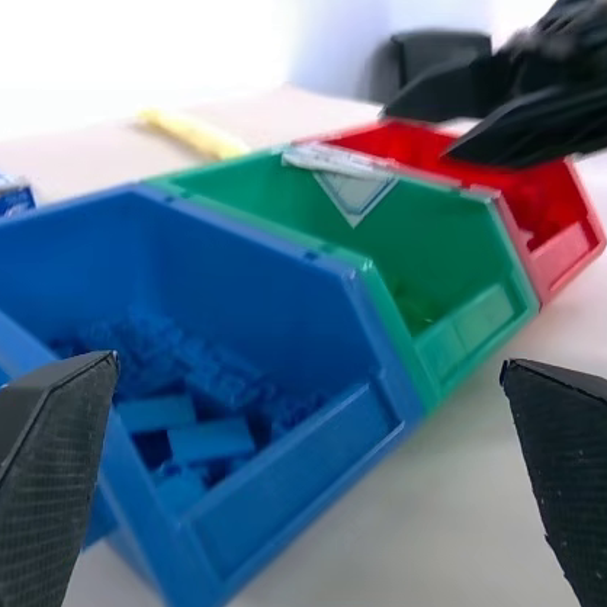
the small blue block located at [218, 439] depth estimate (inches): 8.8
